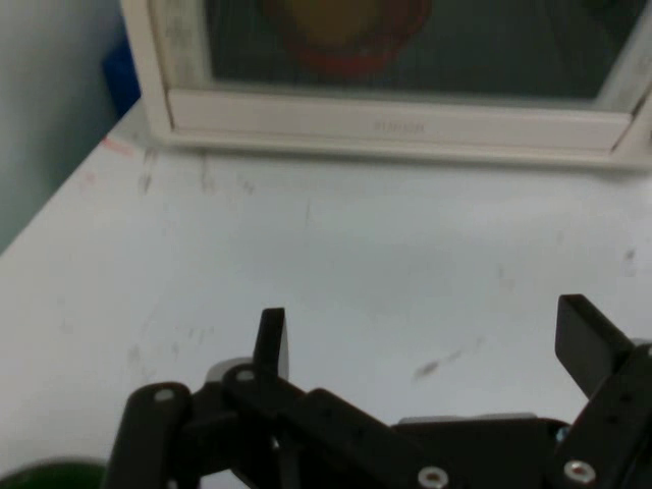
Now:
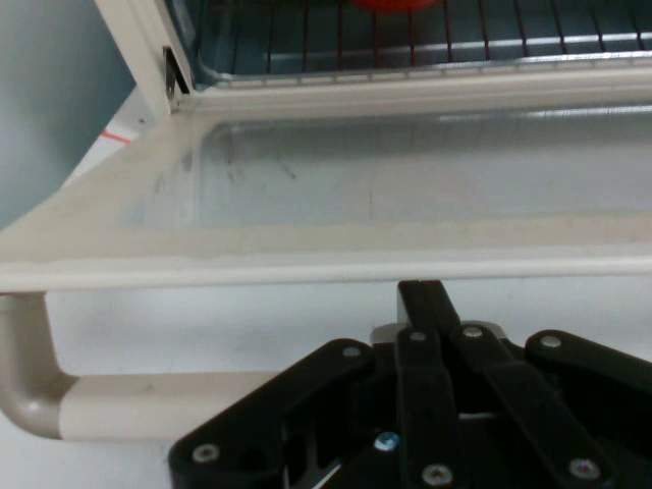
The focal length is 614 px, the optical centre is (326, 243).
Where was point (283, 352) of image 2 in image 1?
[247, 294]
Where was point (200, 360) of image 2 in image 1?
[186, 295]
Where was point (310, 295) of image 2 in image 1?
[267, 260]
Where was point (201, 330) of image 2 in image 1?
[187, 277]
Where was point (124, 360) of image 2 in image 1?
[130, 292]
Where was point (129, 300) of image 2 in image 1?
[133, 253]
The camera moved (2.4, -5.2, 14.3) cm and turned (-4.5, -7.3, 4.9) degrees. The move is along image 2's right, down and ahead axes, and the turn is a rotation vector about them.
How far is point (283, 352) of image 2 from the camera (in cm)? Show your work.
In image 1: (247, 294)
Lens distortion: small
Corrected for the turn = (247, 294) rotated by (4.5, 7.3, -4.9) degrees = (328, 249)
Disparity in y = 249 − 352 = -103 px
Pixels from centre = 249 − 243 = 6 px
Depth = (focal length × move down − pixels from centre × move ahead) / disparity = (614 × (-5.2) − 6 × 14.3) / (-103) = (-3192.8 − 85.8) / (-103) = -3278.6 / (-103) = 31.8 cm
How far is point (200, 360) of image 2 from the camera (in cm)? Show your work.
In image 1: (186, 295)
Lens distortion: small
Corrected for the turn = (186, 295) rotated by (4.5, 7.3, -4.9) degrees = (270, 254)
Disparity in y = 254 − 360 = -106 px
Pixels from centre = 254 − 243 = 11 px
Depth = (focal length × move down − pixels from centre × move ahead) / disparity = (614 × (-5.2) − 11 × 14.3) / (-106) = (-3192.8 − 157.3) / (-106) = -3350.1 / (-106) = 31.6 cm
